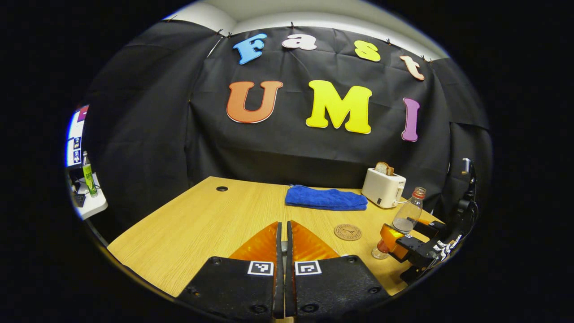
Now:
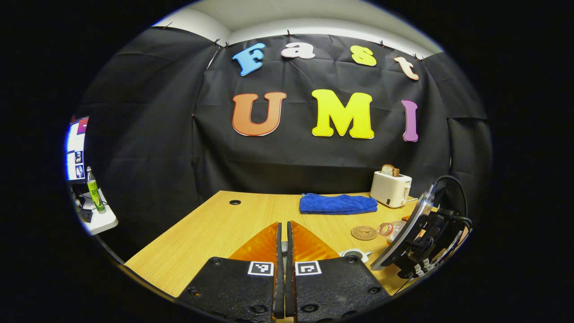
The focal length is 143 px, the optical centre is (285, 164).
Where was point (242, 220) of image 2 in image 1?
[227, 207]
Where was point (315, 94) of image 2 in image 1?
[312, 85]
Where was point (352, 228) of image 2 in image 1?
[336, 225]
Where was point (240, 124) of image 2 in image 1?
[234, 111]
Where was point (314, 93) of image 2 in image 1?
[311, 83]
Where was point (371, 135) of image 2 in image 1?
[367, 130]
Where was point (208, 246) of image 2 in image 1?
[187, 230]
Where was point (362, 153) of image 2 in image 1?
[356, 148]
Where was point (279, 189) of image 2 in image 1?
[268, 178]
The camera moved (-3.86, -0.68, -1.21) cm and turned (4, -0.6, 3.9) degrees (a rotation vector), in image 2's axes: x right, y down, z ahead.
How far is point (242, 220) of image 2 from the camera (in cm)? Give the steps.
In image 1: (227, 207)
Lens distortion: too large to triangulate
Depth ≈ 41.6 cm
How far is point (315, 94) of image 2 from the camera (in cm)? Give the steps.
In image 1: (312, 85)
Lens distortion: too large to triangulate
Depth ≈ 63.8 cm
